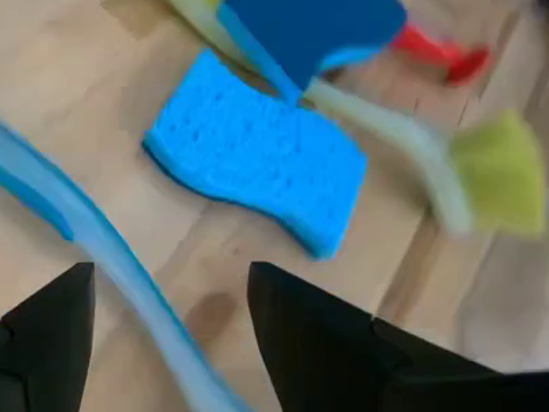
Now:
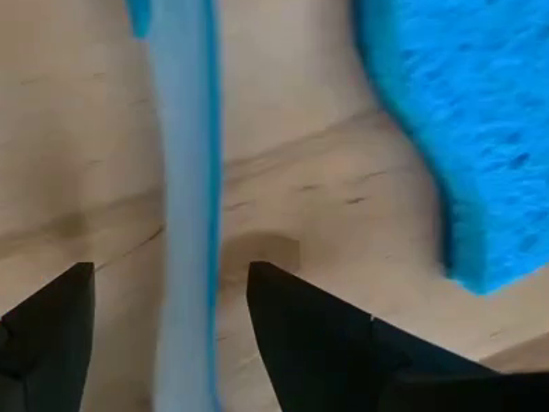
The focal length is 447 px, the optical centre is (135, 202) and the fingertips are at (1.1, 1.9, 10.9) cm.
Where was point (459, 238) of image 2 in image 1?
[303, 236]
